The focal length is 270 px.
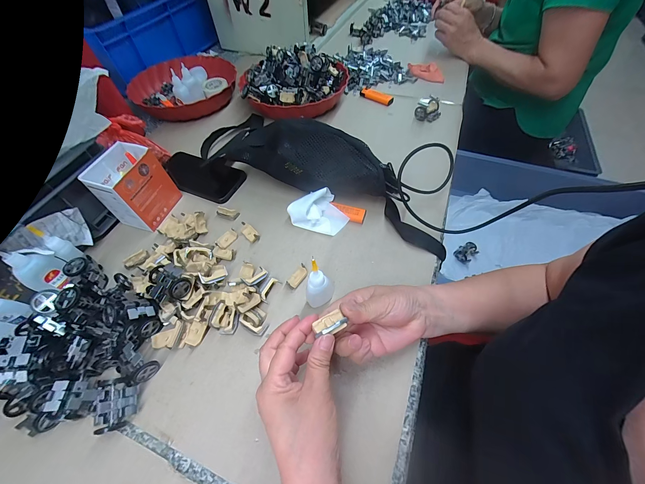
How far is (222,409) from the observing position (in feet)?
0.966

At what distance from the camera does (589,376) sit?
16.0 centimetres

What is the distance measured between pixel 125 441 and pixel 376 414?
26.2cm

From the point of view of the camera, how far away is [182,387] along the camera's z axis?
12.14 inches

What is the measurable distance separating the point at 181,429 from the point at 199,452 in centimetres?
3.0

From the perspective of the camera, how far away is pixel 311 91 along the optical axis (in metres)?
0.572

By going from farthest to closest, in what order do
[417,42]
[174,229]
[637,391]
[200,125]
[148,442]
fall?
1. [417,42]
2. [200,125]
3. [174,229]
4. [148,442]
5. [637,391]

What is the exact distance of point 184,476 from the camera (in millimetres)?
260

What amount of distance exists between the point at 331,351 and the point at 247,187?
1.139 feet

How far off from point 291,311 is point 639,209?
86.3cm

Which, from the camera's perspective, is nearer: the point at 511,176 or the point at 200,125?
the point at 200,125

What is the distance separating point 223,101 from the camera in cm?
64.3

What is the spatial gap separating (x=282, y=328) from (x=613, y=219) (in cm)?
84.0

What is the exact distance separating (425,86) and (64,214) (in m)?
0.747

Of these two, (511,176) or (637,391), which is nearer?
(637,391)

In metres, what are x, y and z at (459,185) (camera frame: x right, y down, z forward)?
(0.394, -0.161, 0.780)

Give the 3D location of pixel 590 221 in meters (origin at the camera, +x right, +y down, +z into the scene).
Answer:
(0.661, -0.050, 0.667)

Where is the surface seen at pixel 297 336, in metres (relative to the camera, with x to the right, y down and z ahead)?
(-0.022, 0.084, 0.241)

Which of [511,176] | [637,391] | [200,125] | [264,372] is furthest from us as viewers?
[511,176]

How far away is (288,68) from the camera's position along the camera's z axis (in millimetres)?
601

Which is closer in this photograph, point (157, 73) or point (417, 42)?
point (157, 73)

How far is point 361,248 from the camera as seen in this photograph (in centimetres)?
40.4

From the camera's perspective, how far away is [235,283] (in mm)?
356
